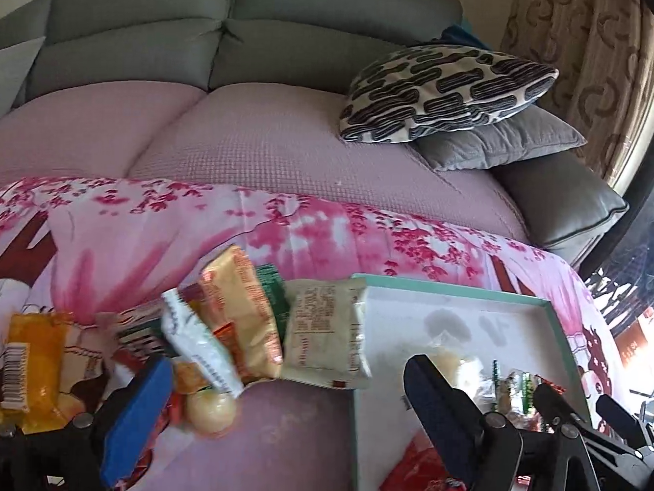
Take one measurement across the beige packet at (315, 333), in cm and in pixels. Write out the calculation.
True size ~ 5.3 cm
Opposite edges: (285, 333), (364, 333)
Apparent size = 364 - 285 = 79 px
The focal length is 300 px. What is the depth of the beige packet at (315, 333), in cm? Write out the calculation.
Distance from the camera = focal length * true size / apparent size = 300 * 5.3 / 79 = 20.1 cm
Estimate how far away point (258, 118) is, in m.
0.50
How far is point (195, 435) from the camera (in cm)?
17.8
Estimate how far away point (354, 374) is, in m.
0.18
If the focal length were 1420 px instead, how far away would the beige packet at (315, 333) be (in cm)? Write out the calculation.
Distance from the camera = focal length * true size / apparent size = 1420 * 5.3 / 79 = 95.3 cm
